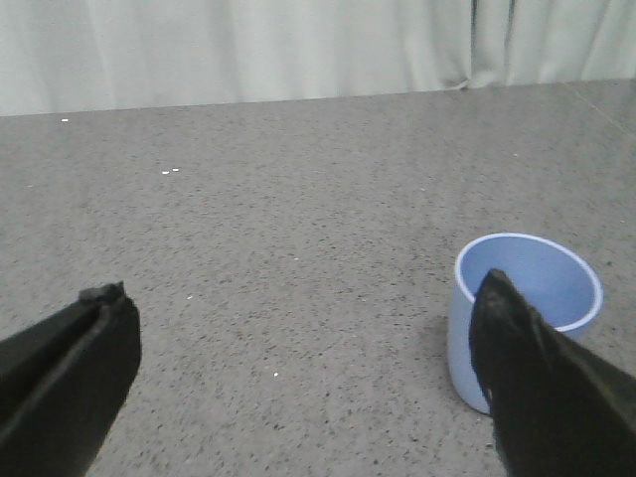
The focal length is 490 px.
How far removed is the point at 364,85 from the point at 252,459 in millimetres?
557

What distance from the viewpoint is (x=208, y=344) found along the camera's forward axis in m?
0.378

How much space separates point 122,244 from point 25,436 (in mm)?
433

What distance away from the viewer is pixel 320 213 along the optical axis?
19.88 inches

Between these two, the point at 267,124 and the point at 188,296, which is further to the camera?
the point at 267,124

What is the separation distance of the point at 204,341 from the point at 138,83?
450 millimetres

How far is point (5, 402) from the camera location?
6.5cm

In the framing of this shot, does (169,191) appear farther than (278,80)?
No

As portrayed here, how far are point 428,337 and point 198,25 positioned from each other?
19.75 inches

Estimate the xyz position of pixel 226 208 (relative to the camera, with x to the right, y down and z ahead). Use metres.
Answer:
(-0.098, -0.009, 0.517)

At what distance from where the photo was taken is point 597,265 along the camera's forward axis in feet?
1.430

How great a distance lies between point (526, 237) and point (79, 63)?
61.8 cm

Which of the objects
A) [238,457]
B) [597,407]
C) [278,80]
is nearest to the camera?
[597,407]

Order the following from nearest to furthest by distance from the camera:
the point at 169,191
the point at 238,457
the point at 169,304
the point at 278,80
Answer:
the point at 238,457 < the point at 169,304 < the point at 169,191 < the point at 278,80

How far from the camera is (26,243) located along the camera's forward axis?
478 mm

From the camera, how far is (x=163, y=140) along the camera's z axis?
0.636 metres

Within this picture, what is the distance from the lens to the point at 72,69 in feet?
2.195

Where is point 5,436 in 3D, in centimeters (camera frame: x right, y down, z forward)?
(-4.1, 2.8, 6.3)

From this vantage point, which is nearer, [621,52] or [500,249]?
[500,249]

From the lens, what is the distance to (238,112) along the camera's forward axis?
27.34 inches

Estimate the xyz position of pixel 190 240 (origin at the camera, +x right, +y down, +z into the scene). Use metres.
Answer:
(-0.125, 0.024, 0.476)

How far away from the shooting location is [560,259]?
301 millimetres

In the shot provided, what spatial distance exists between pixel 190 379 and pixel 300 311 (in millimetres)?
99
